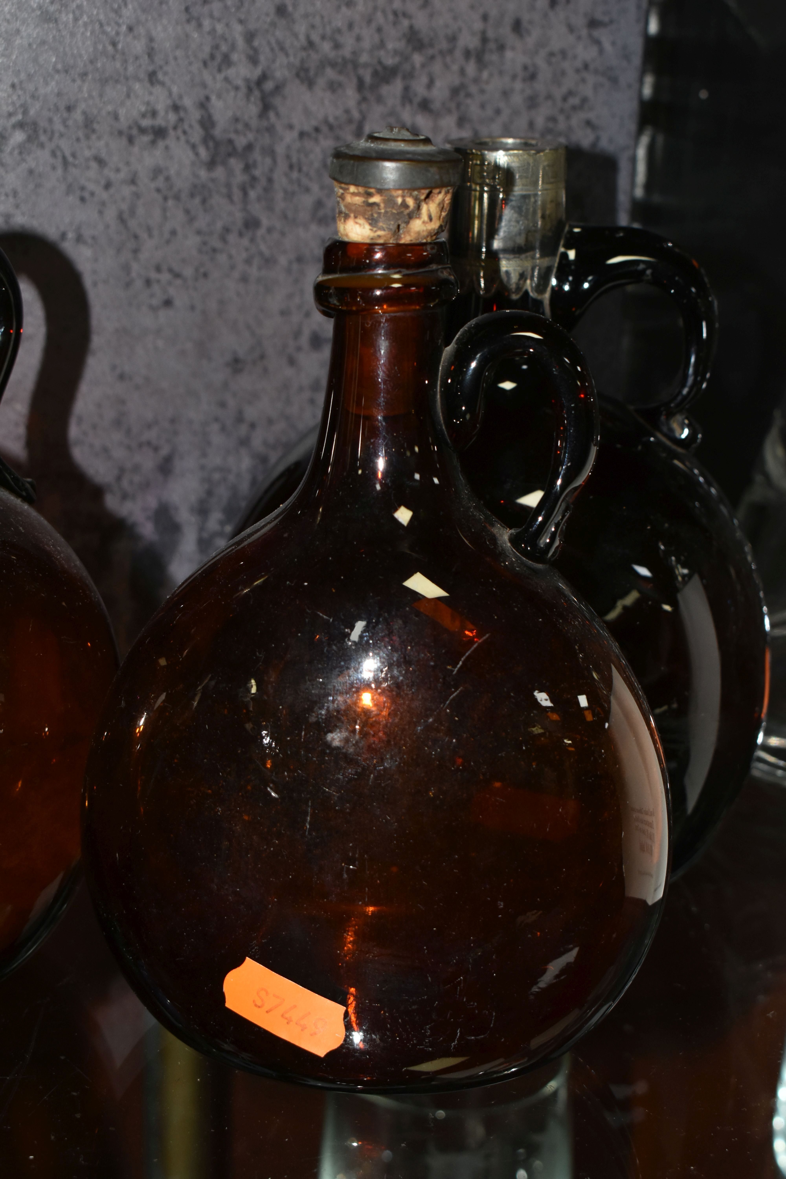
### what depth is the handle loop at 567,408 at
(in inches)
~15.7 in.

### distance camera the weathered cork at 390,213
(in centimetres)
~37.7 cm.

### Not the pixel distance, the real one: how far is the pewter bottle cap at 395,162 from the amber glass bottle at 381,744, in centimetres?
~11.8 cm.

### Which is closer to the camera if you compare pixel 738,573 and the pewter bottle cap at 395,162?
The pewter bottle cap at 395,162.

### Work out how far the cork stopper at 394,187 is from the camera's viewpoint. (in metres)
~0.373 m.

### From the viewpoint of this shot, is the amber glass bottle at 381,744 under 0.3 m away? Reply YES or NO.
NO.

